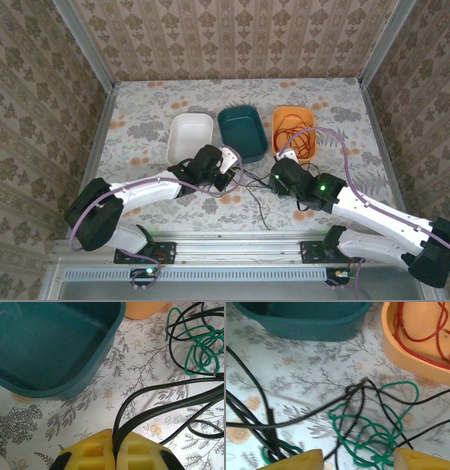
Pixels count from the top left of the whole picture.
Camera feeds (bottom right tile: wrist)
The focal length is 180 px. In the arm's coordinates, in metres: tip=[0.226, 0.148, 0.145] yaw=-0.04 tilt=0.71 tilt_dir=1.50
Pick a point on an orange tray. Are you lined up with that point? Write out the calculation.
Orange tray: pixel (411, 366)
Going straight down, the gripper lands at: (355, 447)
Error right in the image ≈ 0.067 m
Error up in the image ≈ 0.092 m
Image right, in the arm's axes = (cos(yaw), sin(yaw)) = (cos(-0.04), sin(-0.04)) = (0.999, -0.040)
Image up, in the arm's axes = (-sin(yaw), cos(yaw)) = (0.040, 0.999)
Move = error right · image right + error up · image up = 0.067 · (0.999, -0.040) + 0.092 · (0.040, 0.999) = (0.071, 0.089) m
Target = tip + move = (0.226, 0.148) + (0.071, 0.089) = (0.297, 0.237) m
Length of the move = √(0.071² + 0.089²) = 0.114 m
Lined up (within 0.02 m)? 0.114 ≥ 0.02, so no
